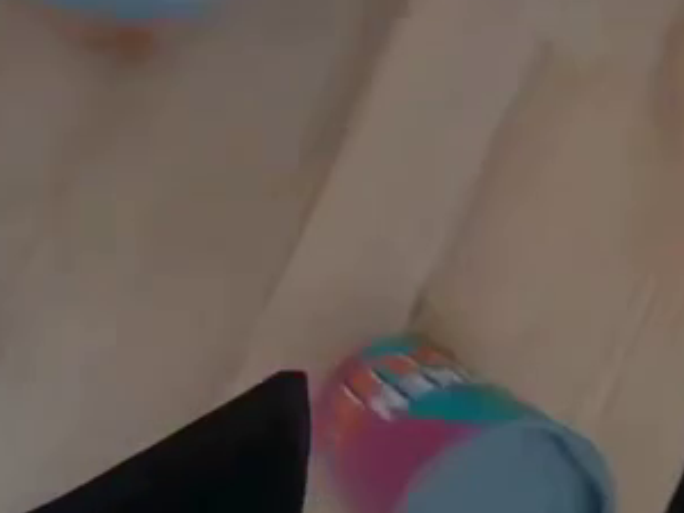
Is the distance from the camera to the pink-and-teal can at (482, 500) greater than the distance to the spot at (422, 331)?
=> No.
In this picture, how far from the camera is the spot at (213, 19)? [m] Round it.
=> 0.22 metres.
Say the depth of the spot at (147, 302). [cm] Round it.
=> 23 centimetres.
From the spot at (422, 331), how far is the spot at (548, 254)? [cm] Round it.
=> 6 centimetres.
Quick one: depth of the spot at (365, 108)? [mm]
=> 240 millimetres.
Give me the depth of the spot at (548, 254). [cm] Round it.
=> 26 centimetres.
